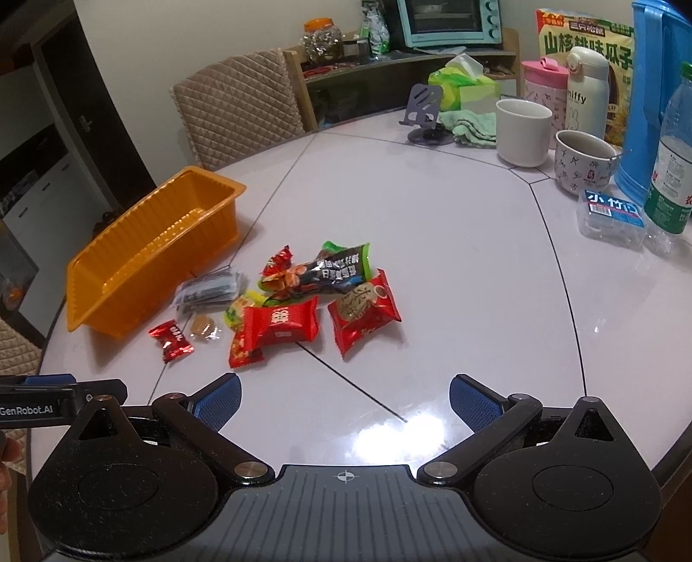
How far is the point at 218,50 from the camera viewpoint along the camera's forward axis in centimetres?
94.5

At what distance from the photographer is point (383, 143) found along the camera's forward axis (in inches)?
19.94

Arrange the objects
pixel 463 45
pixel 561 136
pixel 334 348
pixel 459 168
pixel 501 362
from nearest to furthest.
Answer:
1. pixel 501 362
2. pixel 334 348
3. pixel 561 136
4. pixel 459 168
5. pixel 463 45

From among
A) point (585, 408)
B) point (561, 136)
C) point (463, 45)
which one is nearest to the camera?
point (585, 408)

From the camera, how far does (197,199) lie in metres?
0.482

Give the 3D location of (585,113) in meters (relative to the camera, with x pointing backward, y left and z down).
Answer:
(-0.307, -0.340, -0.264)

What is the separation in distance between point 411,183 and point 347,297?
231 mm

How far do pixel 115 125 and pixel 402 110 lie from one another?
286.4 centimetres

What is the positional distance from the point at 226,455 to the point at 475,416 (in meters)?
0.087

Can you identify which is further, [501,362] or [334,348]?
[334,348]

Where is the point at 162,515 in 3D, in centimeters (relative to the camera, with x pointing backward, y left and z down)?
(-3.8, 3.1, 3.7)

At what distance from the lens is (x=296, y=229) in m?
0.390

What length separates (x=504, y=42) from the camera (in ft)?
2.960

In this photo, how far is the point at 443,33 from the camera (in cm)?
87.7

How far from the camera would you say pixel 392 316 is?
0.792 feet

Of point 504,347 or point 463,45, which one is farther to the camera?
point 463,45

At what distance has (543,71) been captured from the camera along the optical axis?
0.325 m

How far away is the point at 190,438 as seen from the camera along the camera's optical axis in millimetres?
66

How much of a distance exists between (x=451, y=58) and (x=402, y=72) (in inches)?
14.23

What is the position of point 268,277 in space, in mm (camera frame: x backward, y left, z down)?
(-308, 76, -20)

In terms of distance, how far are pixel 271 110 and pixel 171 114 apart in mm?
498

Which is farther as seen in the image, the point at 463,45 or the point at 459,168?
the point at 463,45

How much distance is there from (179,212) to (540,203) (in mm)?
538
